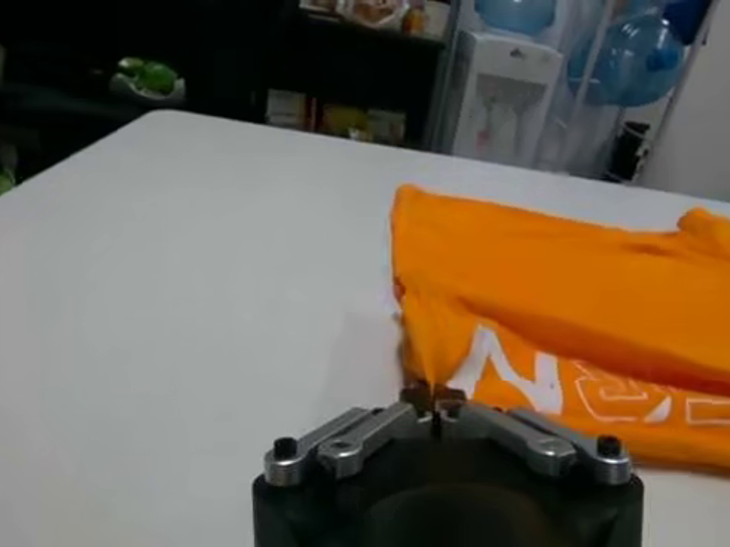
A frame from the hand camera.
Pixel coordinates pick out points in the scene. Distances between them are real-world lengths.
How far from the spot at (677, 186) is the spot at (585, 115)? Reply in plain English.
0.59 m or so.

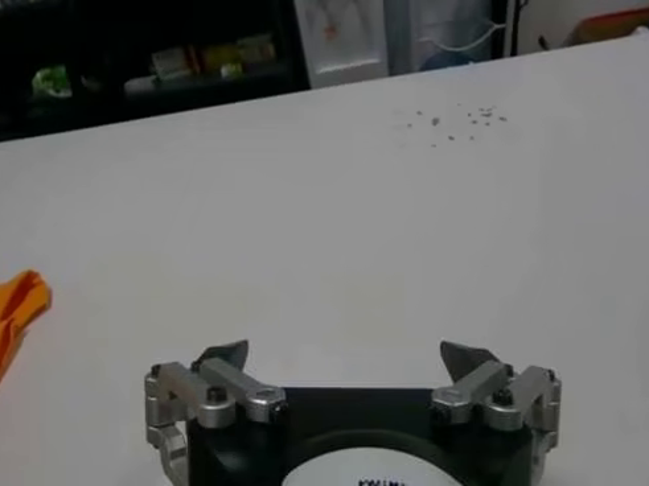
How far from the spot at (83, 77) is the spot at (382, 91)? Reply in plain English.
1.10 m or so.

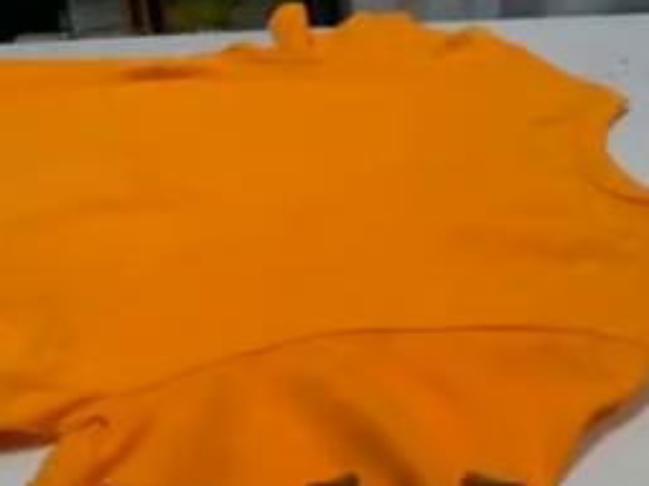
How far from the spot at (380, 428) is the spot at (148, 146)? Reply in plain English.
0.29 m or so.

